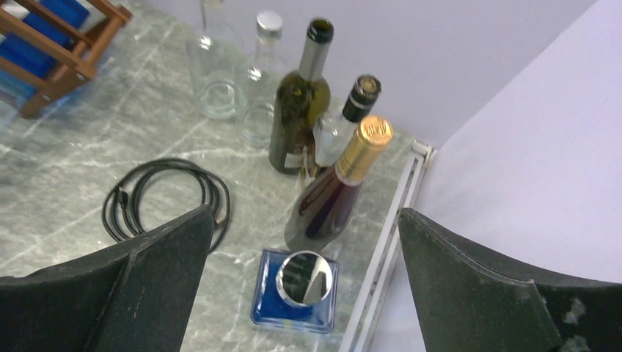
the depth at the square blue bottle at (293, 293), in inches? Leave out the unit.
Answer: 8.4
Estimate the camera's range to point (422, 63). Use inches. Leave out the unit.
Answer: 21.2
Report the depth value at point (0, 115). Use inches. Leave out the unit.
Answer: 20.1
Which of point (14, 114) or point (608, 248) is the shorter distance from the camera?
Answer: point (608, 248)
How far from the camera would you say point (135, 267) is, in inches? Leave out the unit.
Answer: 3.4
Judging from the image, how far is the square blue bottle at (293, 293) from point (422, 63), in inches? Leave out the unit.
Answer: 18.3
How much distance separates the camera from point (458, 97), in inches? Leave out the unit.
Answer: 22.0
